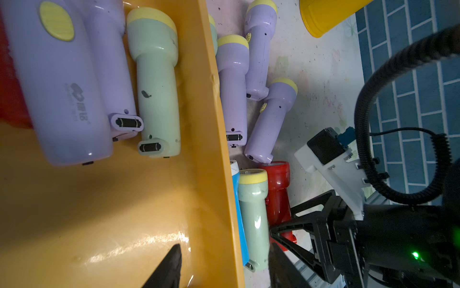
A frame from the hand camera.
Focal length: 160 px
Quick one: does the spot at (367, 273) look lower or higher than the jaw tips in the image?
Lower

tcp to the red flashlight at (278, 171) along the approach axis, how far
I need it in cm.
12.3 cm

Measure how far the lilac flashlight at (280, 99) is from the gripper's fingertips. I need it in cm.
19.9 cm

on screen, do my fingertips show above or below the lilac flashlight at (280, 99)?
Below

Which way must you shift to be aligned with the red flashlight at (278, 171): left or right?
Right

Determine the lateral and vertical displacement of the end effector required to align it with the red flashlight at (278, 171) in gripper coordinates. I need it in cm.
7.3 cm right / 3.1 cm down

